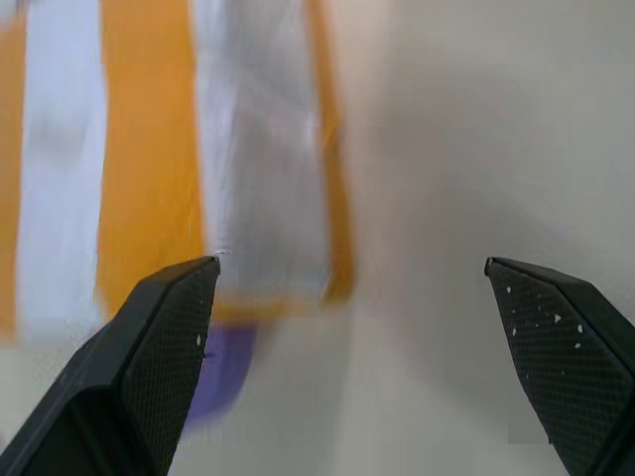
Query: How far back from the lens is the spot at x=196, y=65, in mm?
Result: The spot at x=196, y=65 lies at roughly 127 mm from the camera.
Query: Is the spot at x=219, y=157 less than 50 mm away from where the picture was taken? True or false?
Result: false
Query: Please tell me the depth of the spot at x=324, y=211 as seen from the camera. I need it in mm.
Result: From the lens, the spot at x=324, y=211 is about 166 mm away.
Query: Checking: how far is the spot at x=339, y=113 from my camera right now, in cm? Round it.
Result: From the lens, the spot at x=339, y=113 is about 20 cm away.
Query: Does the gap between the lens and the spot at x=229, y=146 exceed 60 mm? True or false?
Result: true
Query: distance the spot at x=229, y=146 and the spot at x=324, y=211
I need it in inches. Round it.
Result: Measured point to point, the spot at x=229, y=146 and the spot at x=324, y=211 are 2 in apart.
